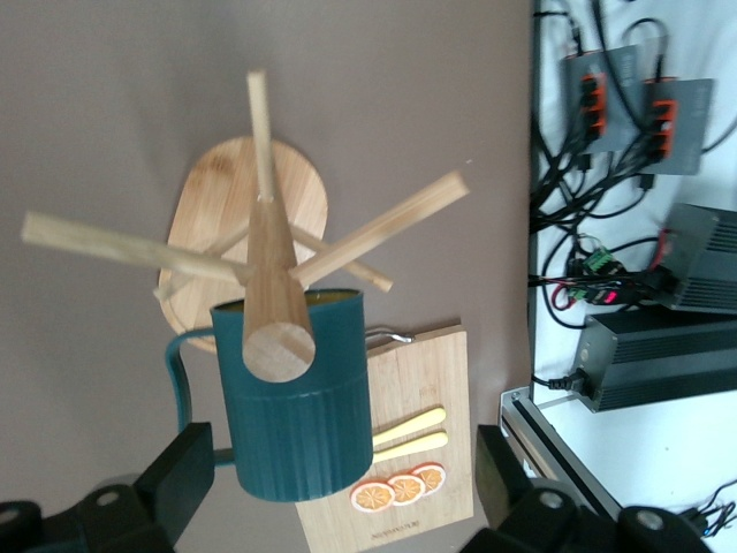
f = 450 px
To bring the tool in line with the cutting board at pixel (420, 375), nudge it right.
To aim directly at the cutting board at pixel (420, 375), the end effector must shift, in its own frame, down.
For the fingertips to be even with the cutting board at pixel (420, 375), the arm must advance 0.35 m.
